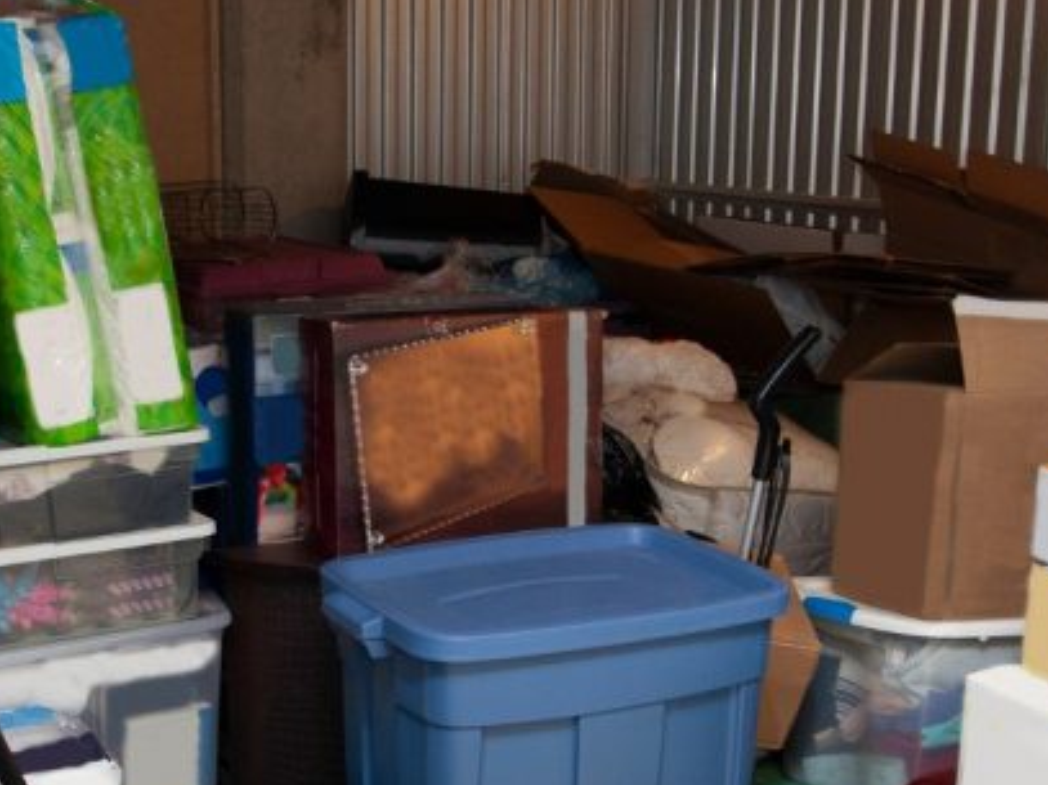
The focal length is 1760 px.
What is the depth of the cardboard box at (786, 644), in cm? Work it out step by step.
Edge pixels: (781, 560), (765, 754)
Physical size: about 31.1 cm
Size in the image = sqrt((781 - 765)^2 + (754 - 560)^2) = 195 px
Distance from the camera = focal length * physical size / size in the image = 1760 * 31.1 / 195 = 280.7 cm
